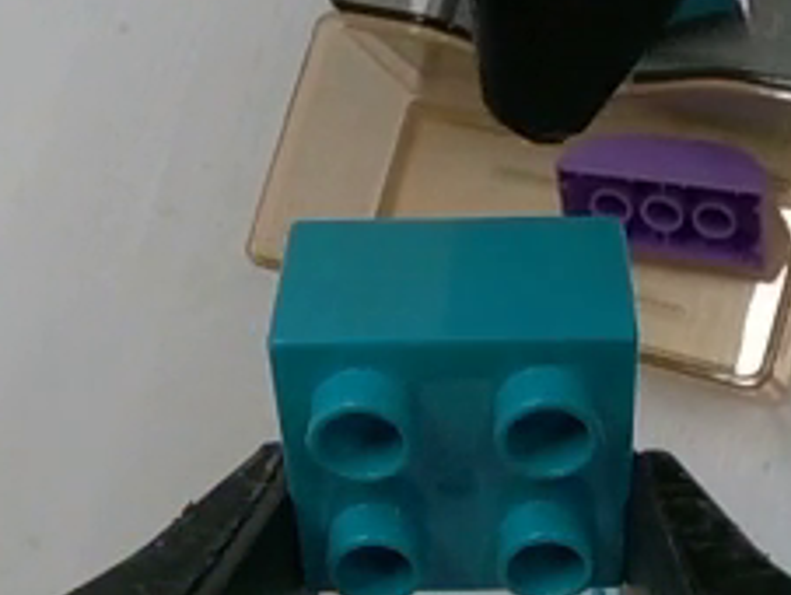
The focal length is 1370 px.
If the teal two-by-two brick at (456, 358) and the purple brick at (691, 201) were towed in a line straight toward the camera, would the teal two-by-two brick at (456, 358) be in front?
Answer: Yes
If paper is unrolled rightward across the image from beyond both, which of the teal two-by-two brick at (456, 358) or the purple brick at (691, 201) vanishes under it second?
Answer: The purple brick
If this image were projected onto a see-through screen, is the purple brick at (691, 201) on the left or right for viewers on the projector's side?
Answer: Right
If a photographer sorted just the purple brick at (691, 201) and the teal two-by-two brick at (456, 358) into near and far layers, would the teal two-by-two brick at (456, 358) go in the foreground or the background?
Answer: The foreground
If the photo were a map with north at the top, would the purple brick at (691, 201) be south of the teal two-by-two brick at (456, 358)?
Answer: No
